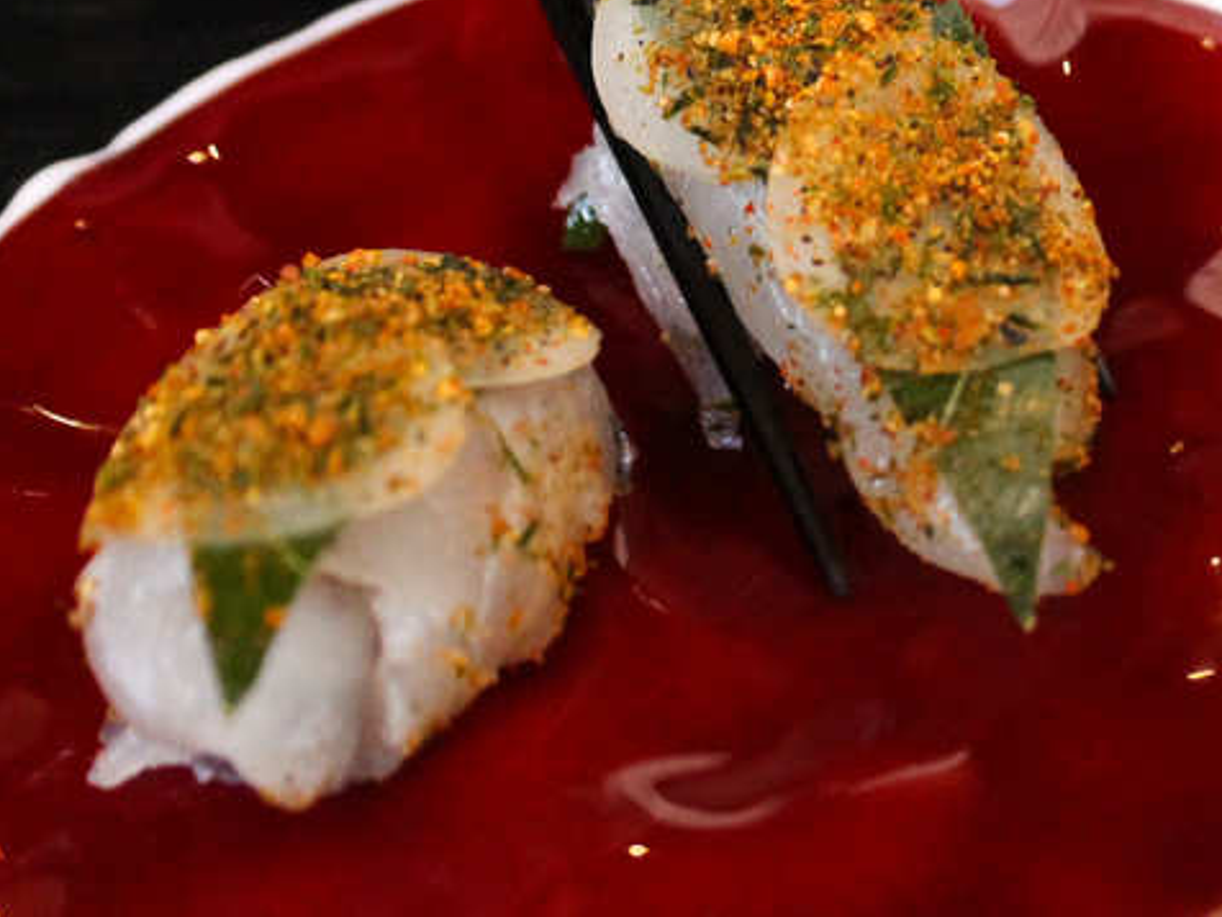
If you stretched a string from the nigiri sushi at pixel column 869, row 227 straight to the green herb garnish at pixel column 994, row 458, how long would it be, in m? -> Roughly 0.021 m
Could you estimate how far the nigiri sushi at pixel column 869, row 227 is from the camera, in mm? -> Roughly 203 mm
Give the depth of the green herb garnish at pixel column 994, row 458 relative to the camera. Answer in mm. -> Roughly 197 mm
